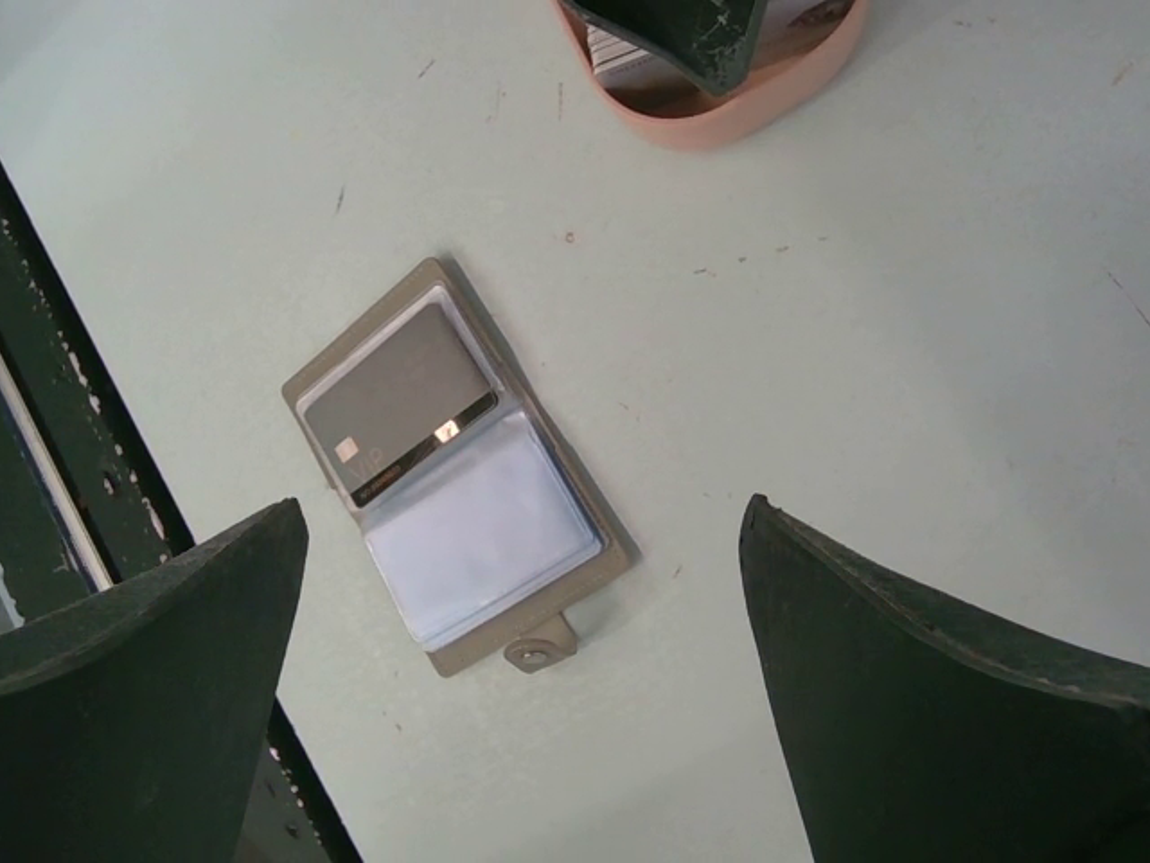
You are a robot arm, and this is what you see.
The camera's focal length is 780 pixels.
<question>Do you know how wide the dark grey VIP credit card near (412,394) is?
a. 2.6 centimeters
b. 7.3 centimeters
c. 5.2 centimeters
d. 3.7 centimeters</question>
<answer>c</answer>
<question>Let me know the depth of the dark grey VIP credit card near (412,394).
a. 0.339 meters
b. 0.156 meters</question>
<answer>a</answer>
